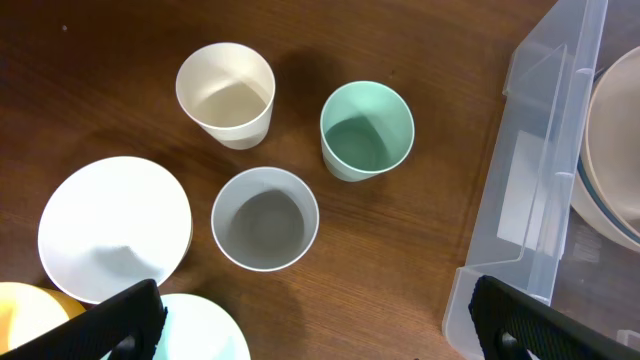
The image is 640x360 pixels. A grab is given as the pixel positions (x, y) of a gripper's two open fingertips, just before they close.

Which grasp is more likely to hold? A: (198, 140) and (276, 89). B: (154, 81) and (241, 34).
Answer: A

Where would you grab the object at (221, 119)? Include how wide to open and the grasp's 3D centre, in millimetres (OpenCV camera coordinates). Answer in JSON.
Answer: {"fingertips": [[195, 134], [282, 102]], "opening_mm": 90, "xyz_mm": [-80, -63, 320]}

